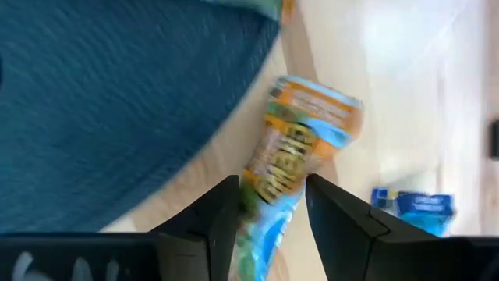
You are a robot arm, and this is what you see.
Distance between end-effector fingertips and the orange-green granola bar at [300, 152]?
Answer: roughly 0.021 metres
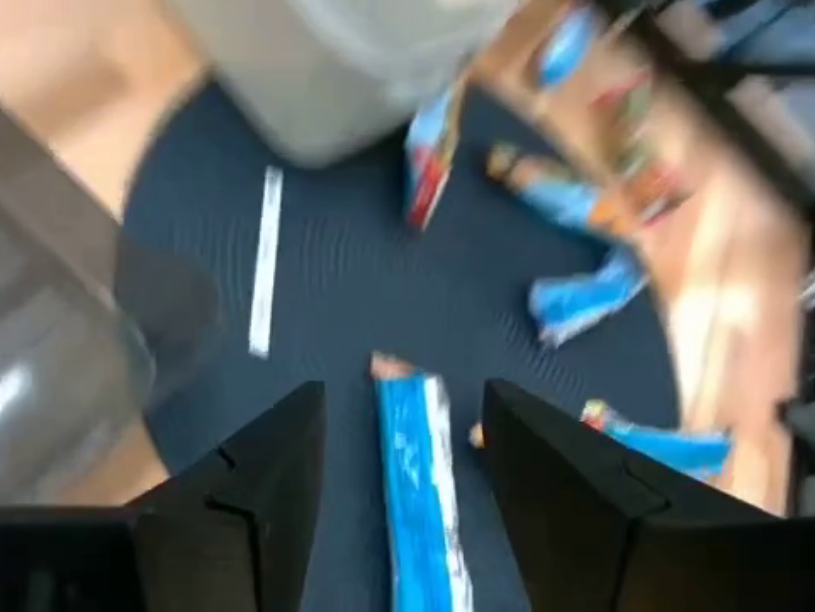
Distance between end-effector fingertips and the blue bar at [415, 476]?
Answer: roughly 0.149 metres
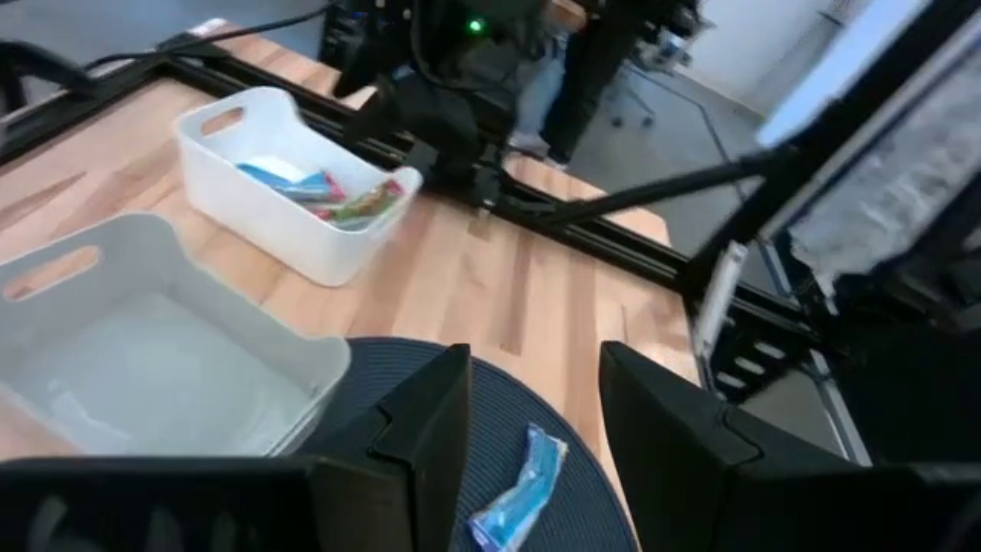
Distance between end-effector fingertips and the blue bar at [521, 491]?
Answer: roughly 0.306 metres
